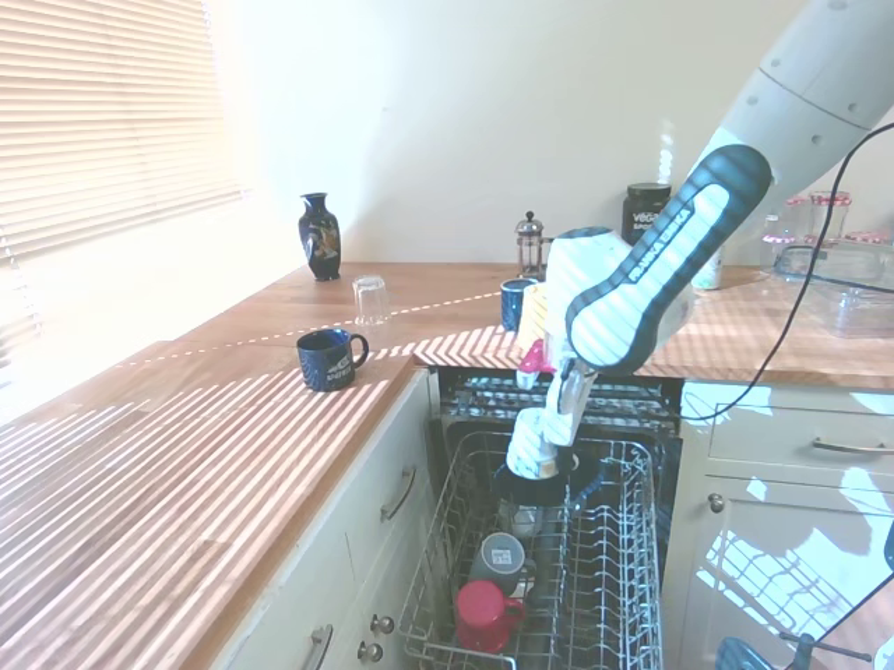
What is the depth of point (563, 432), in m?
0.689
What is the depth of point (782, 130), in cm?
46.9
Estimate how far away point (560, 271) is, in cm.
67.6
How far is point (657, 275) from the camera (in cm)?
53.0
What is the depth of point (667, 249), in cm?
51.9
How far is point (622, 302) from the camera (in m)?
0.553
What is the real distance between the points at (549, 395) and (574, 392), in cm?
3.1
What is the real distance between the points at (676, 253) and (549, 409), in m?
0.256
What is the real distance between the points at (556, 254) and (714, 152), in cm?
22.2
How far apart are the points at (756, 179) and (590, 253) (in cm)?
20.9
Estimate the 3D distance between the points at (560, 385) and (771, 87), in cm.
36.5
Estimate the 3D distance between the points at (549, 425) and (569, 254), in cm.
21.2
